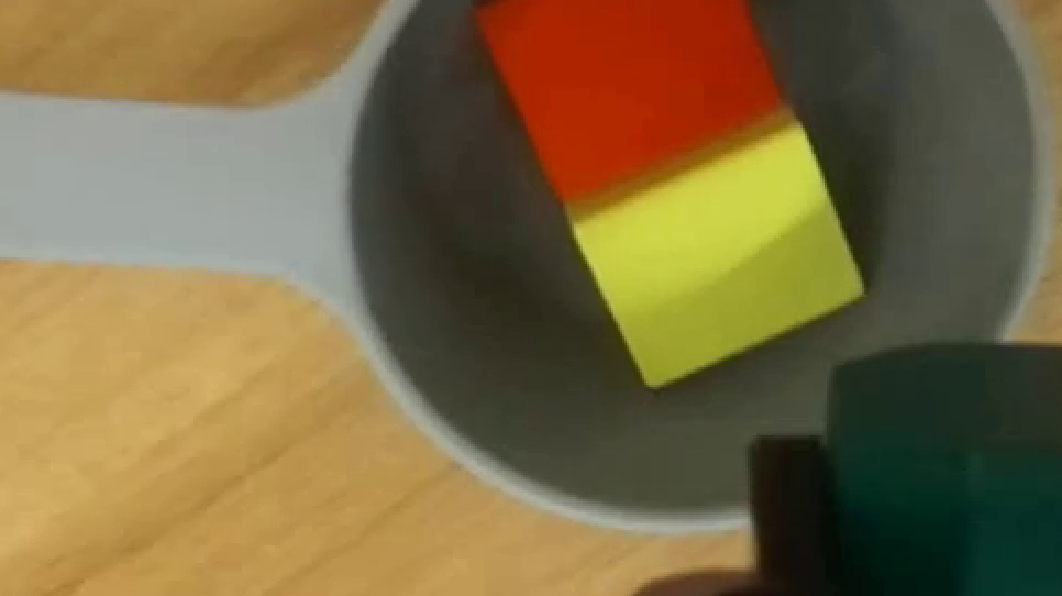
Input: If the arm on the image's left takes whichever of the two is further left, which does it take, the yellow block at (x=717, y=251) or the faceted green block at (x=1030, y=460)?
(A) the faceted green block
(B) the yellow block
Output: (B) the yellow block
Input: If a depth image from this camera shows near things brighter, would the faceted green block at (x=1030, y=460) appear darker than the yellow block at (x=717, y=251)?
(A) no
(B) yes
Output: (A) no
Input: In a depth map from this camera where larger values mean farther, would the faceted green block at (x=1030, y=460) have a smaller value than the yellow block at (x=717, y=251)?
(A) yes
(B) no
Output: (A) yes
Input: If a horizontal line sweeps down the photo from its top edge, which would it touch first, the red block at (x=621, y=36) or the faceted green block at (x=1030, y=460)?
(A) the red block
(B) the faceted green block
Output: (A) the red block
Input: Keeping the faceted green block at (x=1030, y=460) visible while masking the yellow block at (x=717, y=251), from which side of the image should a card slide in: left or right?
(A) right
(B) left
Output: (B) left
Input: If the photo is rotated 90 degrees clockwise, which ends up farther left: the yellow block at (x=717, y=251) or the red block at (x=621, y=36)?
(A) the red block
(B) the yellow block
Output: (B) the yellow block
